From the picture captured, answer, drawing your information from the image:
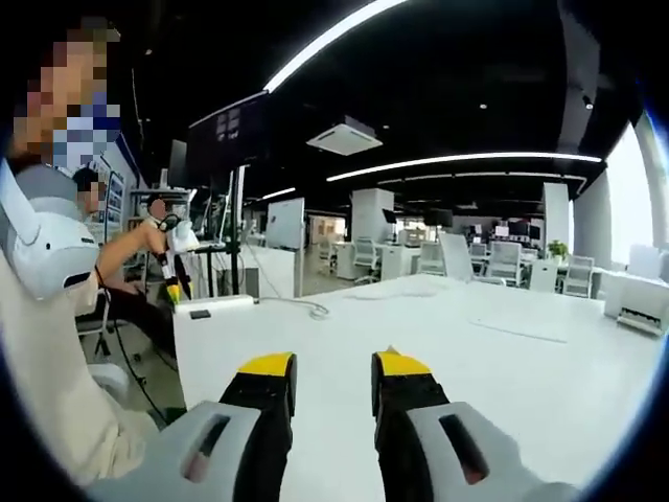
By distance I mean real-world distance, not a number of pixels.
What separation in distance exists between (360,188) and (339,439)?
17.388 feet

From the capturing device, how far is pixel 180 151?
3.621 feet

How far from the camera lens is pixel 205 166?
0.965 metres

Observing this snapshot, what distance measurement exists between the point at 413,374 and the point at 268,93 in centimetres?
109.9

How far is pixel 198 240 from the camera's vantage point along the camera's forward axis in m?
1.239

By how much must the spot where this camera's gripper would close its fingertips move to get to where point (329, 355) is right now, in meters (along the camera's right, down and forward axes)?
(-0.018, 0.112, 0.213)

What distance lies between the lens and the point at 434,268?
340.0 centimetres

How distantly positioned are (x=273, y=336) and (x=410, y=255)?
12.224 ft

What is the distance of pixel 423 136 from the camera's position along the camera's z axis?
124.92 inches

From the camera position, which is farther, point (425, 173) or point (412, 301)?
point (425, 173)

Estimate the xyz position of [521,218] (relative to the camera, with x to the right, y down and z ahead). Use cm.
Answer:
(466.1, -91.3, 396.1)

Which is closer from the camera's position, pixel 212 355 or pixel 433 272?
pixel 212 355

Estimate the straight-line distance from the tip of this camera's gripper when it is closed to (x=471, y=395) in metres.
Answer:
0.232

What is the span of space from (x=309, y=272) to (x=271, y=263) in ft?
8.867

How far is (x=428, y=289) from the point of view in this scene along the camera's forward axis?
0.818 meters

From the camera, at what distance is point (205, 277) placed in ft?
5.432

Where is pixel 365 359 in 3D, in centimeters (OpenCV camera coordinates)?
(5.1, 17.2, 33.1)

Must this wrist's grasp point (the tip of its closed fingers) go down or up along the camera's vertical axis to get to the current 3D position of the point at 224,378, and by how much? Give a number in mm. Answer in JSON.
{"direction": "down", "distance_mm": 115}

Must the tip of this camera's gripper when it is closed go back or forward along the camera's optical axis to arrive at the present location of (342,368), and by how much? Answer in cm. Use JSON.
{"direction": "forward", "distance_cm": 17.3}

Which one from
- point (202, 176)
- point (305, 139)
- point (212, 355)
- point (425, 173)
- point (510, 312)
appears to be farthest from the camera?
point (425, 173)

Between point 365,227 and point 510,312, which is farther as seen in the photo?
point 365,227

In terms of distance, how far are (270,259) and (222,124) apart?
1.400 m

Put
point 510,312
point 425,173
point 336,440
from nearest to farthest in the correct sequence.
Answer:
point 336,440 < point 510,312 < point 425,173

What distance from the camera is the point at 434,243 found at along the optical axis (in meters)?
3.523

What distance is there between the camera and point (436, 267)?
11.063ft

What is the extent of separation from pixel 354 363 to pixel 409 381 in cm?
27.2

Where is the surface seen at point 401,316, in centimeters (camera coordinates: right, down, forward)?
(17.5, 15.9, 53.5)
